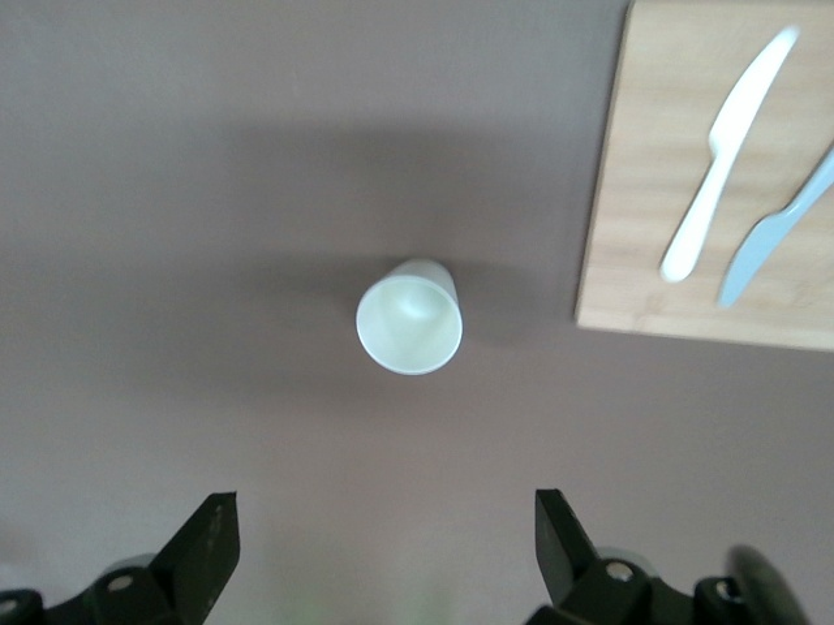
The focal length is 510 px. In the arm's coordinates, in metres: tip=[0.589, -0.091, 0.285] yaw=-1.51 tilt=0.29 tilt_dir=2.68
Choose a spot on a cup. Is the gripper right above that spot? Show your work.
Cup: pixel (395, 332)
Spot straight below the gripper: (444, 292)
Gap right in the image ≈ -0.041 m
Gap up in the image ≈ -0.041 m
Image right, in the arm's axes = (cos(yaw), sin(yaw)) = (cos(-1.51), sin(-1.51)) = (0.061, -0.998)
Image up, in the arm's axes = (-sin(yaw), cos(yaw)) = (0.998, 0.061)
Move = gap right × image right + gap up × image up = -0.041 × (0.061, -0.998) + (-0.041) × (0.998, 0.061) = (-0.043, 0.038) m
Target = tip + move = (0.589, -0.091) + (-0.043, 0.038) = (0.546, -0.053) m
Length of the move = √((-0.043)² + 0.038²) = 0.057 m
Lined up (within 0.02 m)? 0.057 ≥ 0.02, so no
